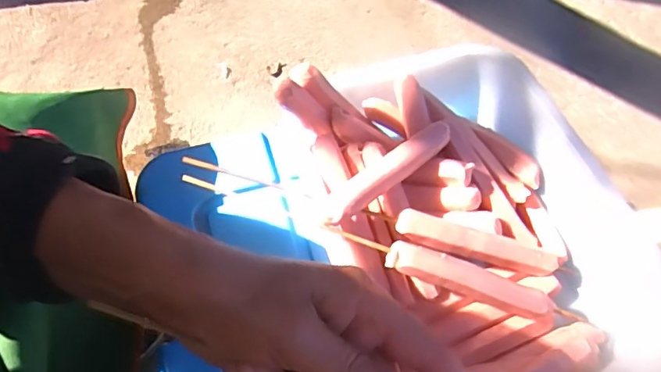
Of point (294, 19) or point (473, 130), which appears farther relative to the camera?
point (294, 19)

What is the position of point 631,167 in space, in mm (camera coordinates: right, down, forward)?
(583, -36, 987)

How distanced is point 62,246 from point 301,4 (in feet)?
3.097

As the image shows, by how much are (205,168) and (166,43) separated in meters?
0.639

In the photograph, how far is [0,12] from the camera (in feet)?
3.119

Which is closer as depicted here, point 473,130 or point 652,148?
point 473,130

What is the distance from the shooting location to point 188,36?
1.001m

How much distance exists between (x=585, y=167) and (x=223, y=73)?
0.758 m

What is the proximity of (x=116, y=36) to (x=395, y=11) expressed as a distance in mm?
576

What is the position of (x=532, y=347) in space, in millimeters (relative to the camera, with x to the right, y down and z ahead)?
(140, 112, 355)

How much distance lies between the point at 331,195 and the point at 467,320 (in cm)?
13.0

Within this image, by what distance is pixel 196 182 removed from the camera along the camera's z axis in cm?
44.0

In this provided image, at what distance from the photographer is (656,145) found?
1.022m

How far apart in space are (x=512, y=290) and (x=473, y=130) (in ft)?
0.459

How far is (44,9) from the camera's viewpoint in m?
0.964

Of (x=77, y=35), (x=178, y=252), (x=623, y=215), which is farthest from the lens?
(x=77, y=35)

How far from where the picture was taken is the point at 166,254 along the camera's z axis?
0.224 metres

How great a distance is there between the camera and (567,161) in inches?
15.06

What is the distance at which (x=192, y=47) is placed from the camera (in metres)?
0.986

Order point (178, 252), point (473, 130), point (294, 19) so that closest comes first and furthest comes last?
point (178, 252) → point (473, 130) → point (294, 19)

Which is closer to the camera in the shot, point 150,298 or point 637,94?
point 150,298

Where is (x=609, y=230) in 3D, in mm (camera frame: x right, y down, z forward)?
(200, 32, 364)

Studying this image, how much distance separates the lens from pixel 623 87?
1.267 metres
